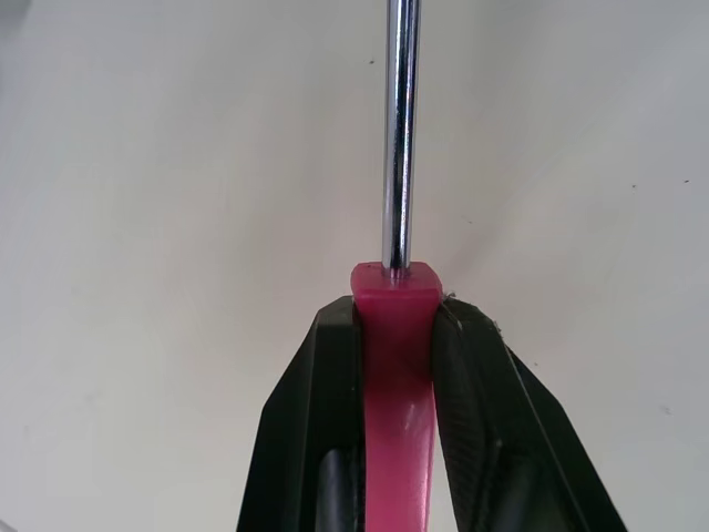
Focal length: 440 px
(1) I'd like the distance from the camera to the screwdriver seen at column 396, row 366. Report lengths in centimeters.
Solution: 9cm
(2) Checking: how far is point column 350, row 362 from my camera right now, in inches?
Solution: 3in
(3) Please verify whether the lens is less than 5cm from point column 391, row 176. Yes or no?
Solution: no
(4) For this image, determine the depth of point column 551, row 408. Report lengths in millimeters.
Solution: 66mm
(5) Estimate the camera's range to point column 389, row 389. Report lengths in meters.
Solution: 0.09m
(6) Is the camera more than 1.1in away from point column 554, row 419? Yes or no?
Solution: yes
